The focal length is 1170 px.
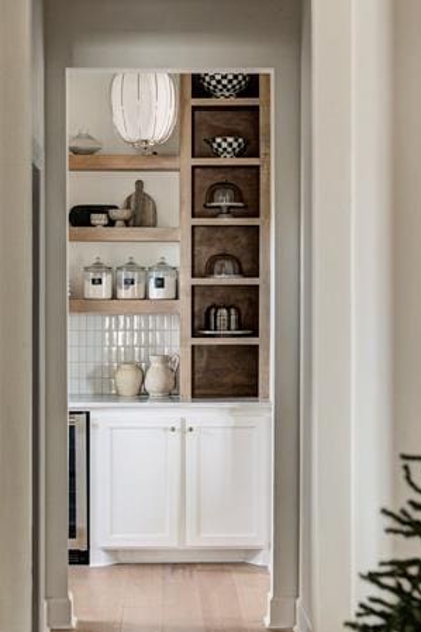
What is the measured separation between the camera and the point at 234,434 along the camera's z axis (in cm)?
619

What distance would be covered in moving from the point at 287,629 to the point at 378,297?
2.25 metres

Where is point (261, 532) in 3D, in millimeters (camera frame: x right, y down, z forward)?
(267, 1143, 6217)

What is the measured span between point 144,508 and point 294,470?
1367 millimetres

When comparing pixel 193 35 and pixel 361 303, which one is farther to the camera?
pixel 193 35

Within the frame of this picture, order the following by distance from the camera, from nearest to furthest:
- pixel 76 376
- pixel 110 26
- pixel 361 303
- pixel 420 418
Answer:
pixel 420 418 → pixel 361 303 → pixel 110 26 → pixel 76 376

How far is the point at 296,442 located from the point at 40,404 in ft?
3.69

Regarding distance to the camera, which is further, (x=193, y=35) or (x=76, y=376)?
(x=76, y=376)

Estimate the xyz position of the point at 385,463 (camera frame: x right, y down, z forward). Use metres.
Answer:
(0.49, 0.42, 3.33)

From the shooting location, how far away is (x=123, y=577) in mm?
6081

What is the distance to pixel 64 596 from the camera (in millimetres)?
5096

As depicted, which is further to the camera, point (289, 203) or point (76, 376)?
point (76, 376)

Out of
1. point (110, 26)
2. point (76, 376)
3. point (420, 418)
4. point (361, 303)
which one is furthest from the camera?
point (76, 376)

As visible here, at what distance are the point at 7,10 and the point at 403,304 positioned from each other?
5.18ft

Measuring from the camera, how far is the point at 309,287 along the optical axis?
461cm

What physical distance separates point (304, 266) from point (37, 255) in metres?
1.13

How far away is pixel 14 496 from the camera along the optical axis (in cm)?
371

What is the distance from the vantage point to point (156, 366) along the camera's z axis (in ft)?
21.8

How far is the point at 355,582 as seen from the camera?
12.5ft

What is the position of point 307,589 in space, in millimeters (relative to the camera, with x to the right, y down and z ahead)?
(406, 1144, 4950)

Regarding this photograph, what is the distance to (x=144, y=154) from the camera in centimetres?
675

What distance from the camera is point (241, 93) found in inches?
256

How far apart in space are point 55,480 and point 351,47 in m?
2.28
